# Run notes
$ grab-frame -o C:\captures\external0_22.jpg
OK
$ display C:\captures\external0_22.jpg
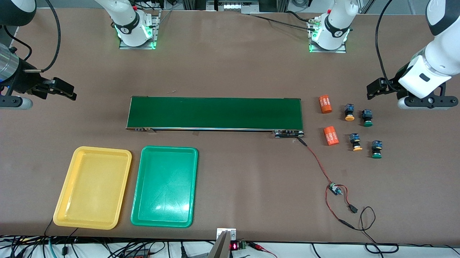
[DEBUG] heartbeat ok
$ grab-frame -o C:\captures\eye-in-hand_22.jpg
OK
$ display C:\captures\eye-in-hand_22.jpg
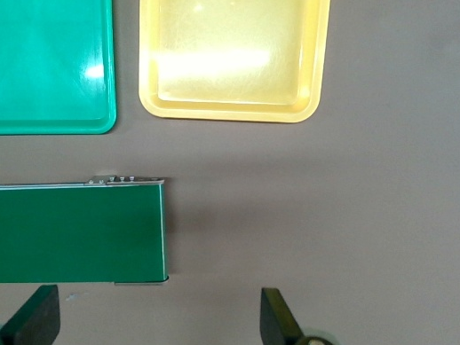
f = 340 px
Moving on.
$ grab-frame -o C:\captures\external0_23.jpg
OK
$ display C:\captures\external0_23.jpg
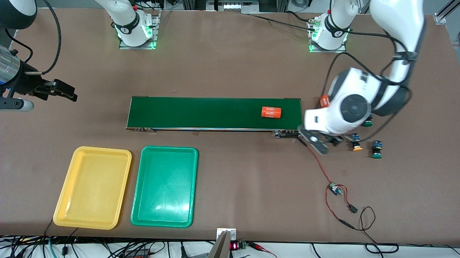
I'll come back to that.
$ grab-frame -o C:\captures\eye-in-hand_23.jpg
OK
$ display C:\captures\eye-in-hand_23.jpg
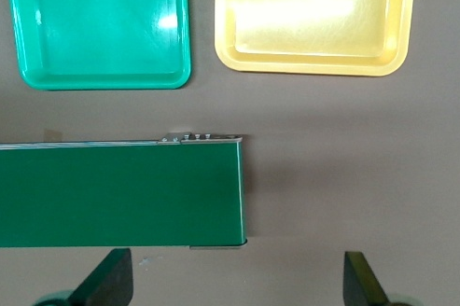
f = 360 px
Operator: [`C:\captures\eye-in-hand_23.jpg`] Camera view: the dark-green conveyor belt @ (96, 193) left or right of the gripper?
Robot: left
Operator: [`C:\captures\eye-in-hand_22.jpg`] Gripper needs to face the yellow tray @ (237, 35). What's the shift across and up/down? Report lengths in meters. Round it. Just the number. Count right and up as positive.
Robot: (+0.09, +0.22)
